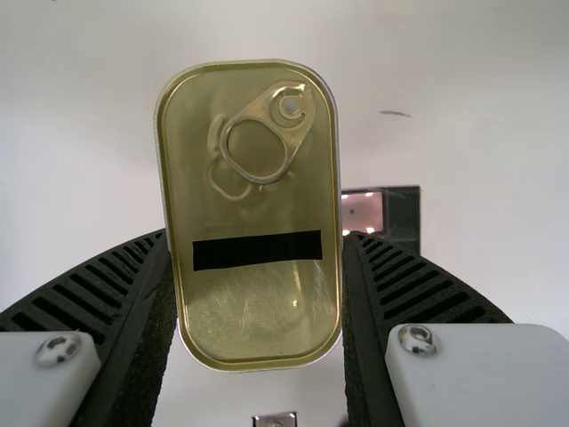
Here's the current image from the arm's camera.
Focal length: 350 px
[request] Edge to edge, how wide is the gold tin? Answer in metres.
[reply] 0.057 metres
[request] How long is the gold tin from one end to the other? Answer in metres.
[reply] 0.101 metres
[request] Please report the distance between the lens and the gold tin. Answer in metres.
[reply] 0.112 metres
